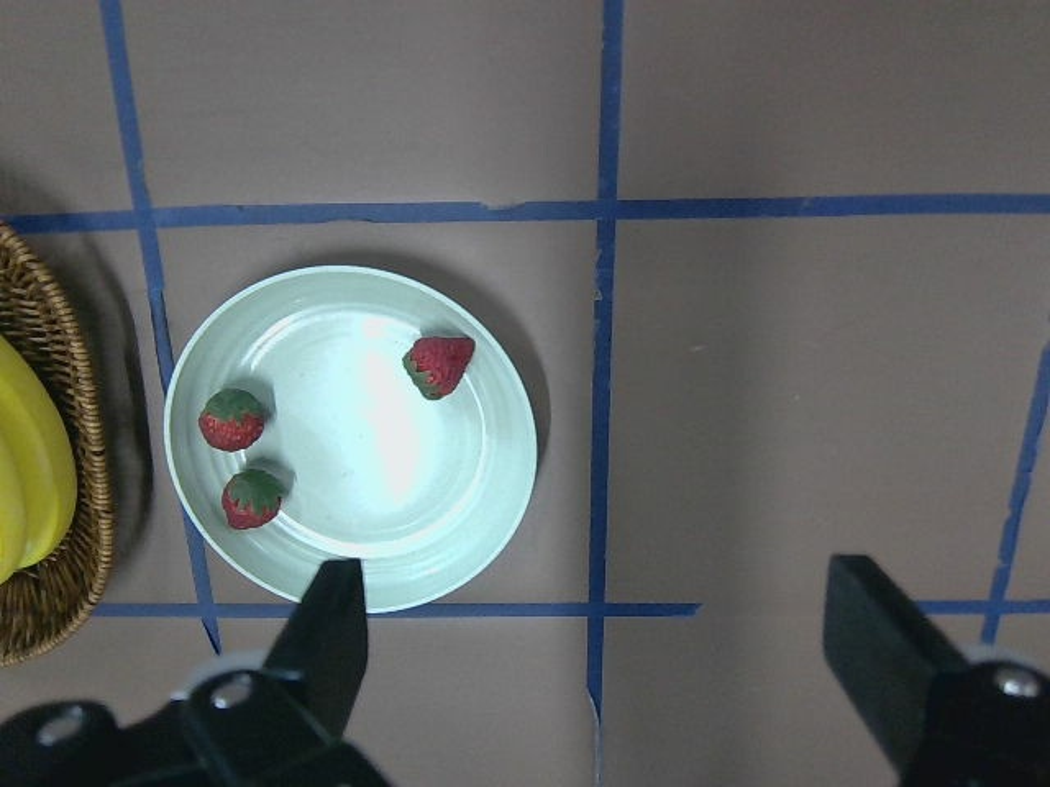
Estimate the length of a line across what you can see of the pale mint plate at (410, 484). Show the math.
Actual size ≈ 19.7 cm
Edges: (166, 410), (535, 463)
Size in pixels = √((535 − 166)² + (463 − 410)²) = 373 px
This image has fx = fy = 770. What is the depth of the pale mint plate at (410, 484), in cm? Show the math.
Distance = focal length × actual size ÷ size in pixels = 770 × 19.7 ÷ 373 = 40.7 cm
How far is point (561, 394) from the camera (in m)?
0.421
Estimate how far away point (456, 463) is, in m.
0.426
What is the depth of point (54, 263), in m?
0.403
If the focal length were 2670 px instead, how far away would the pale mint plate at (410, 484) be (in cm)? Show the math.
Distance = focal length × actual size ÷ size in pixels = 2670 × 19.7 ÷ 373 = 141.0 cm
